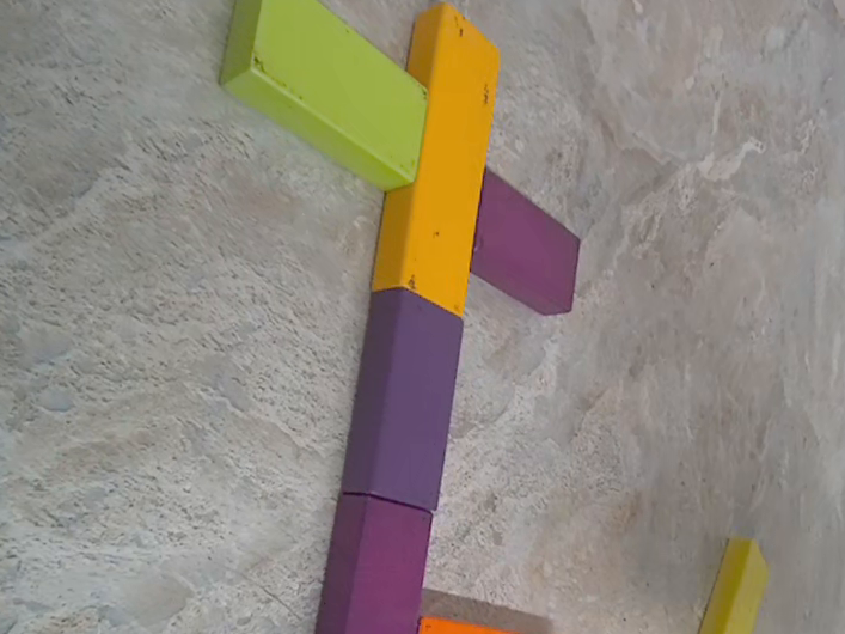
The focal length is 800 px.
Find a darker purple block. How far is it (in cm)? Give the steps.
Location: (398, 439)
Edges: (389, 499), (419, 295)
Span in pixels = sqrt((419 - 389)^2 + (499 - 295)^2) = 206 px
Physical span: about 5.9 cm
Distance from the camera = focal length * physical span / span in pixels = 800 * 5.9 / 206 = 22.9 cm
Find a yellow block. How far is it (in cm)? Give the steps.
Location: (453, 60)
Edges: (418, 294), (462, 16)
Span in pixels = sqrt((462 - 418)^2 + (294 - 16)^2) = 281 px
Physical span: about 8.9 cm
Distance from the camera = focal length * physical span / span in pixels = 800 * 8.9 / 281 = 25.3 cm
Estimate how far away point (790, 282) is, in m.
0.51
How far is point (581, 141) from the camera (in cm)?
33.4
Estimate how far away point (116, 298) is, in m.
0.19
